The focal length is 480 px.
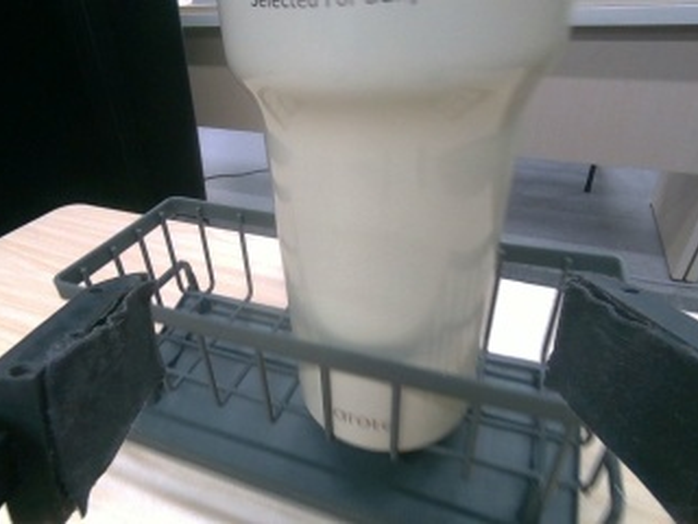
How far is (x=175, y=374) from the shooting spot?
0.872 feet

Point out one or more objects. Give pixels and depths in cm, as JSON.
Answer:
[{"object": "tumbler", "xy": [387, 219], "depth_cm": 13.3}]

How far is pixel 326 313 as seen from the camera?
160 mm

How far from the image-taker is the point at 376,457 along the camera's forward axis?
22.7cm

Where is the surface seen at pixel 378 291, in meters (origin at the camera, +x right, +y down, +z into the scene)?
(0.009, 0.009, 0.147)

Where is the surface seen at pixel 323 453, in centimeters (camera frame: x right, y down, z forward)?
(-1.2, 9.3, 22.9)

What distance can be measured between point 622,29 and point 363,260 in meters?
1.307

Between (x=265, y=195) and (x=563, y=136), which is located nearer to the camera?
(x=563, y=136)

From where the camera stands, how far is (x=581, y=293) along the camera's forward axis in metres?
0.091

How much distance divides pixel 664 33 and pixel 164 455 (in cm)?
135.8

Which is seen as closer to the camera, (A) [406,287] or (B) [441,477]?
(A) [406,287]

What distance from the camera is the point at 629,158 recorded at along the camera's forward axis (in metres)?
1.309

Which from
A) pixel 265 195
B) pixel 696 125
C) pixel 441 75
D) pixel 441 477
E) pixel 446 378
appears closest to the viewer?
pixel 441 75

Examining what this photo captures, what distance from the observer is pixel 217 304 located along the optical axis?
299 millimetres

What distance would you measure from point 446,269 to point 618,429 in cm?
7.0

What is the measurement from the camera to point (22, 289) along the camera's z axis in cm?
36.6

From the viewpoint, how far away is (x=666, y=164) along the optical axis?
1295mm
